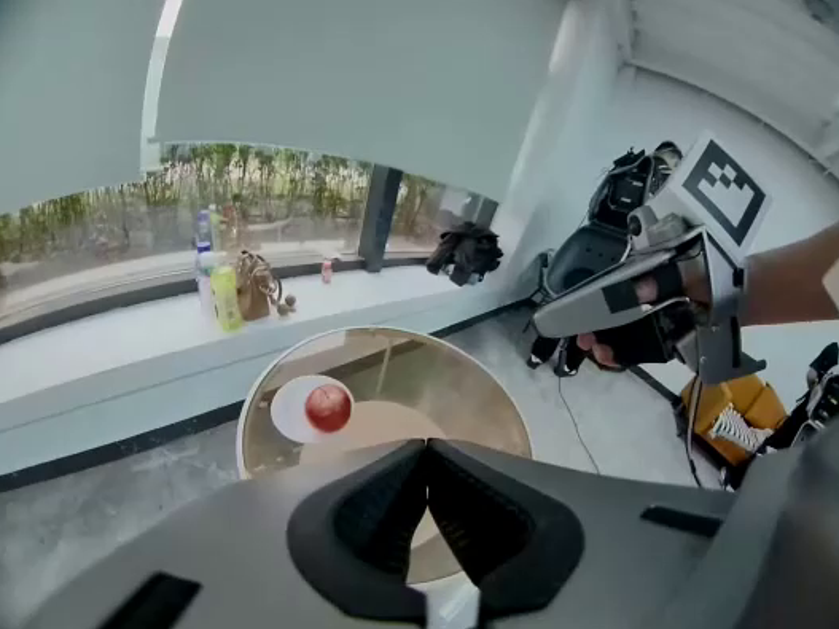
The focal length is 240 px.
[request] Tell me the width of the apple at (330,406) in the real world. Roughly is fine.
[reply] 8 cm.
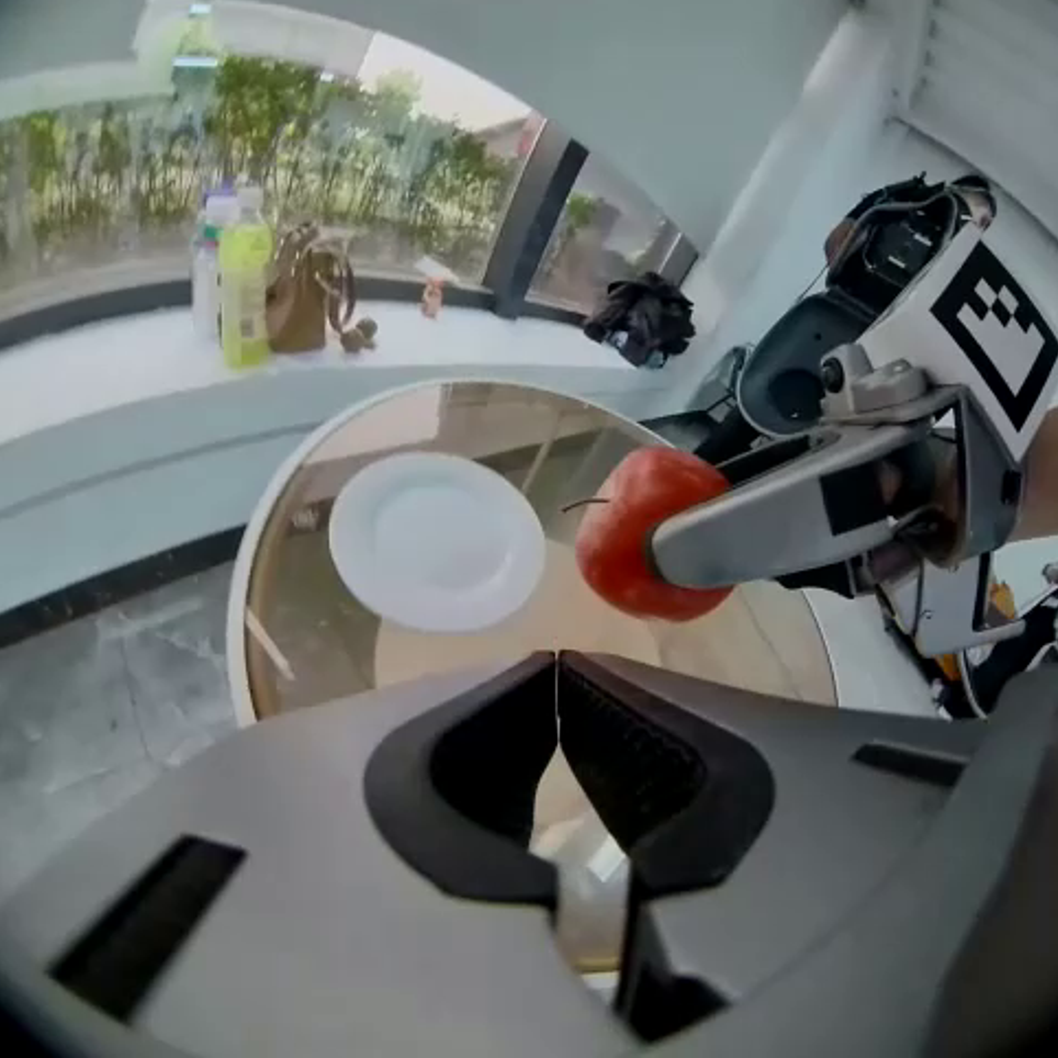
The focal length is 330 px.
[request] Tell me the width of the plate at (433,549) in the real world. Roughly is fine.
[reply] 15 cm.
